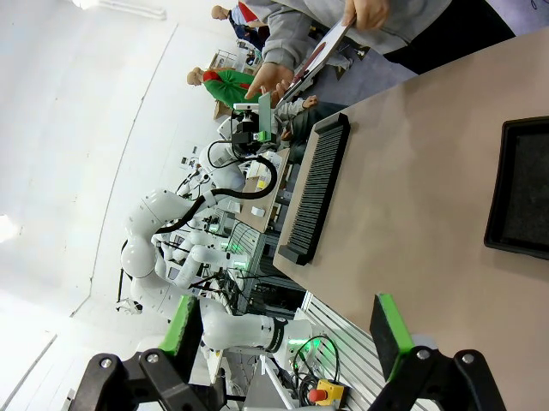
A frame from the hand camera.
In this image, the depth of pixel [150, 150] is roughly 4.92 metres.
Measured from the camera, the closer of pixel [468, 348] and pixel [365, 115] is pixel [468, 348].
The depth of pixel [317, 146] is 1.07 metres.
The camera sees pixel [445, 153] at a depth of 0.51 metres.
Of pixel [474, 85] and pixel [460, 323], the camera is farther from pixel [474, 85].
From pixel [468, 348] to pixel [317, 146] it is 0.84 metres.
A straight line from pixel [460, 323] to pixel [474, 85] would be 0.42 metres long.
